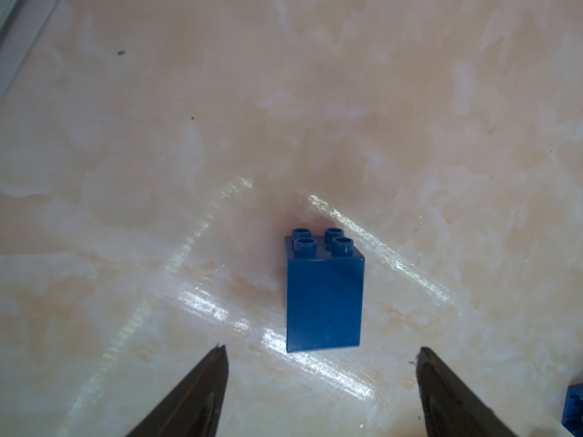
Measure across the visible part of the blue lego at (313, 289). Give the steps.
Physical size ≈ 3.2 cm
Edges: (286, 290), (363, 289)
Apparent size = √((363 − 286)² + (290 − 289)²) = 77 px
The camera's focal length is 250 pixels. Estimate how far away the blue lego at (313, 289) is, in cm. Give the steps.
Depth = focal length × physical size / apparent size = 250 × 3.2 / 77 = 10.4 cm
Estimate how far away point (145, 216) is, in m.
0.116
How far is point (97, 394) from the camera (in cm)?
12.6
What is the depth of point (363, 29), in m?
0.118
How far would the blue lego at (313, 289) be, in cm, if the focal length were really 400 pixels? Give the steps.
Depth = focal length × physical size / apparent size = 400 × 3.2 / 77 = 16.6 cm
